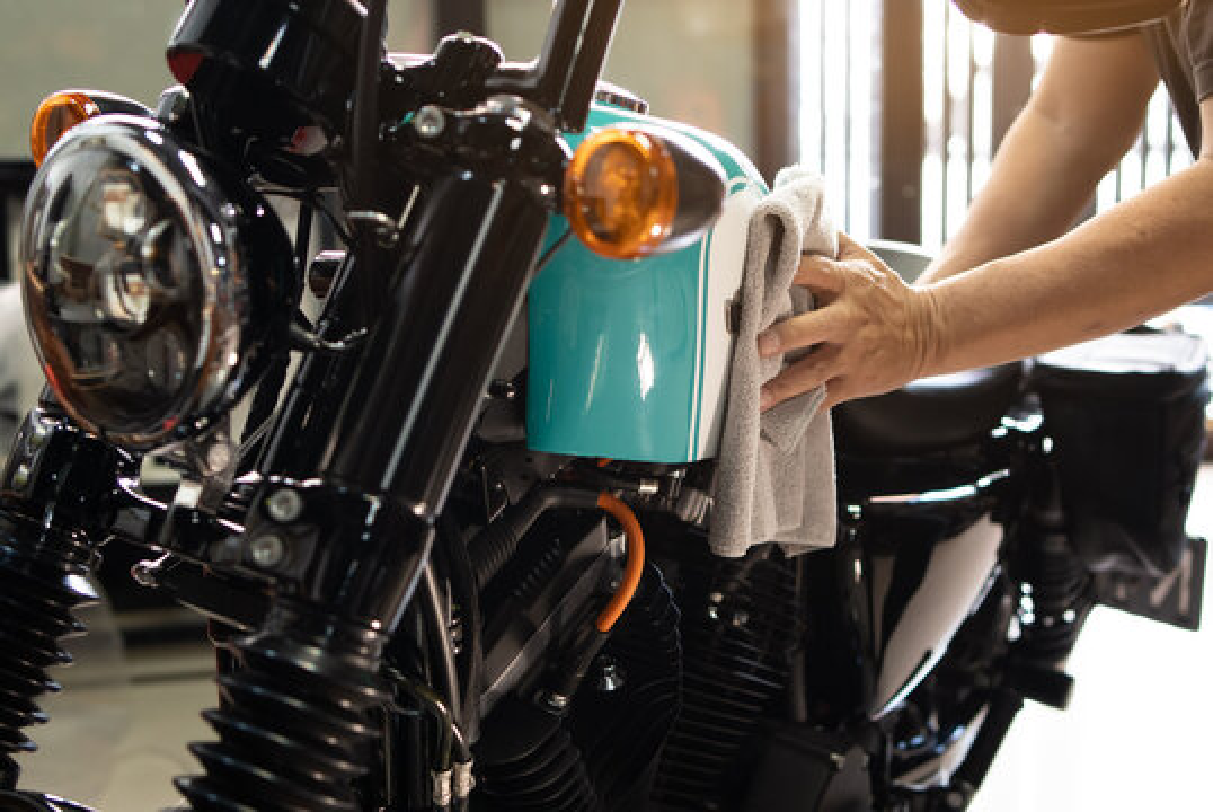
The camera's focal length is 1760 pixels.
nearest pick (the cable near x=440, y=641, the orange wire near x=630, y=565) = the cable
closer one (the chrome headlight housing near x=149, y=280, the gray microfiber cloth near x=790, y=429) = the chrome headlight housing
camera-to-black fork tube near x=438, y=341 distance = 96 cm
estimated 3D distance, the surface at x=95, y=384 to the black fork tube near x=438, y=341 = 20 cm
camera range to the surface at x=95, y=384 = 100 cm
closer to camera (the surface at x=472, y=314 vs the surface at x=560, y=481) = the surface at x=472, y=314
